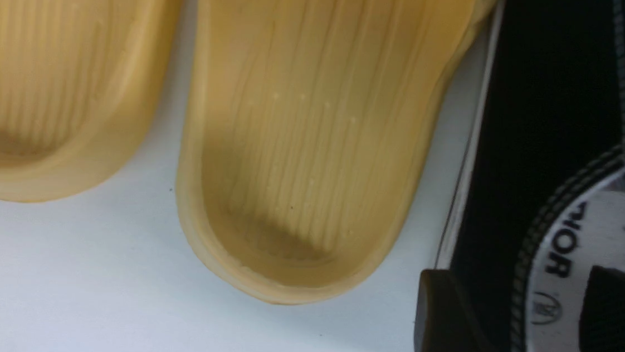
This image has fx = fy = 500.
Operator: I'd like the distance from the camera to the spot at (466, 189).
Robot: about 0.166 metres
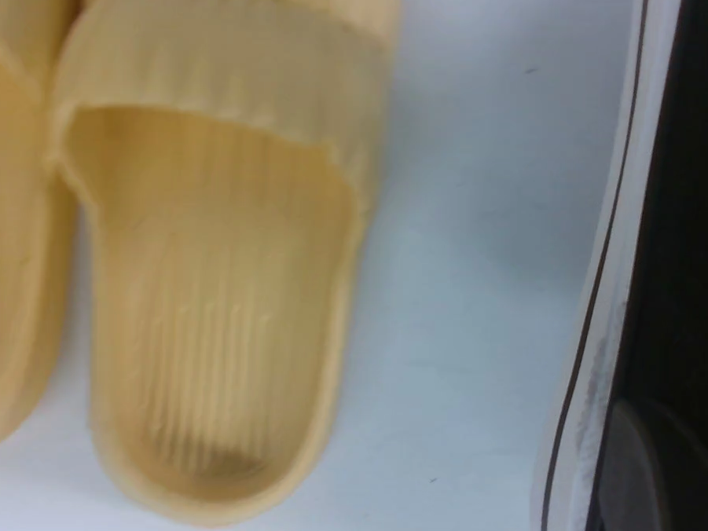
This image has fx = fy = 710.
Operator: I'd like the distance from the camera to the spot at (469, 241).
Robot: about 0.271 metres
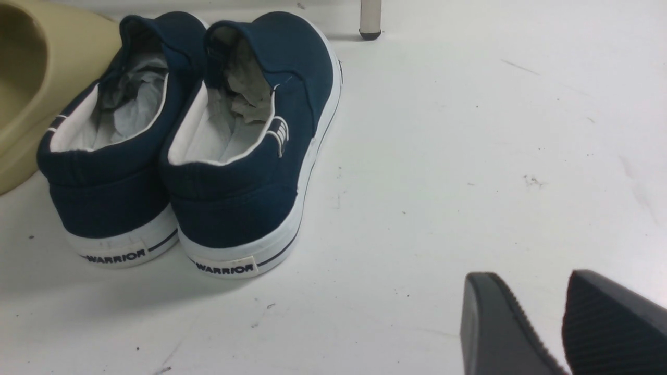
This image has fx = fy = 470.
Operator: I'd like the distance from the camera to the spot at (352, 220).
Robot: about 0.320 metres
